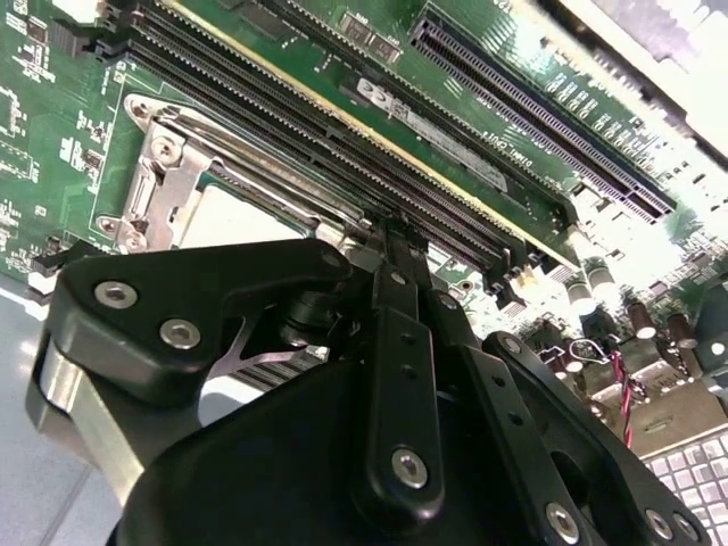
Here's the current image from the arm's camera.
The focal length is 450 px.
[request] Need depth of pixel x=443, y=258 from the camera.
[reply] 16.3 centimeters
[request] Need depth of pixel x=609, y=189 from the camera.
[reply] 12.6 centimeters
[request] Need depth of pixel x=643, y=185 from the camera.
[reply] 12.4 centimeters
